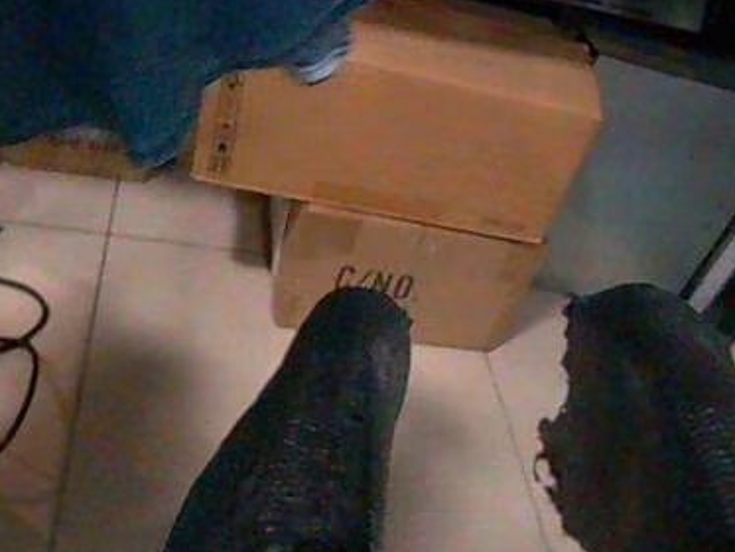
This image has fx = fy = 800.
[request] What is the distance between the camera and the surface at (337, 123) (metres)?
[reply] 0.847
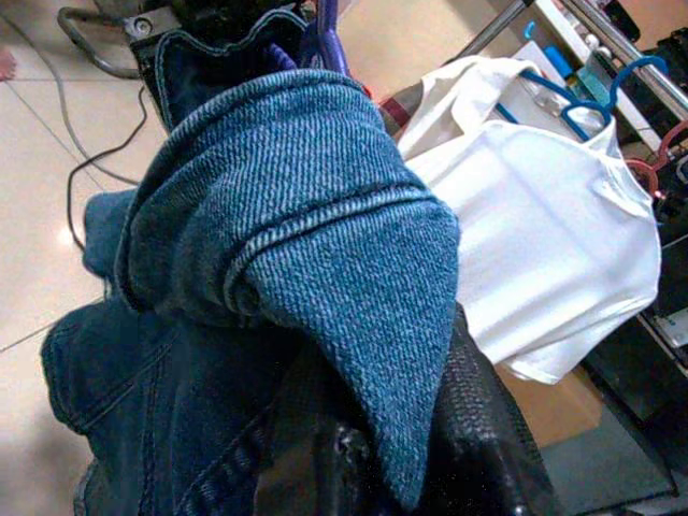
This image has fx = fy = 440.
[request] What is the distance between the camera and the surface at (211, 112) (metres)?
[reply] 0.084
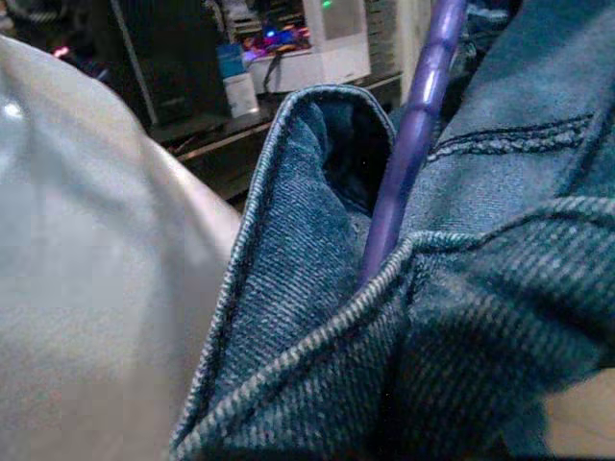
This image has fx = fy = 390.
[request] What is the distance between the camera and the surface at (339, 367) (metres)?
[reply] 0.069
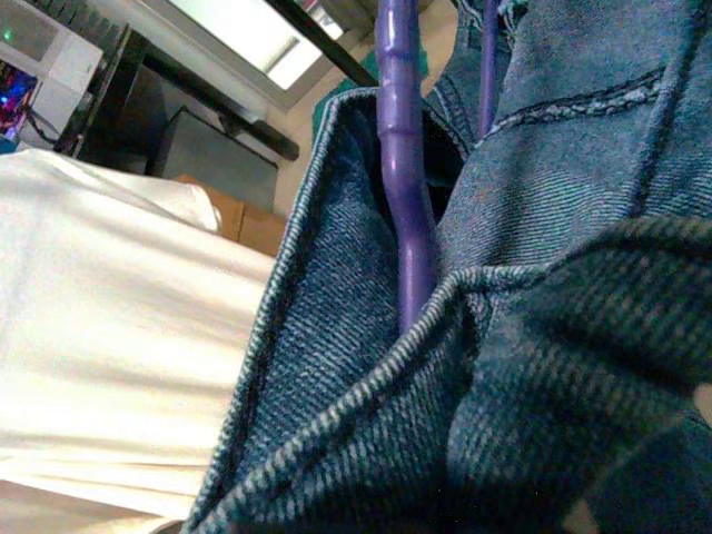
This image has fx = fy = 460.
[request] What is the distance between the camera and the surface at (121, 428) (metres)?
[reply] 0.359
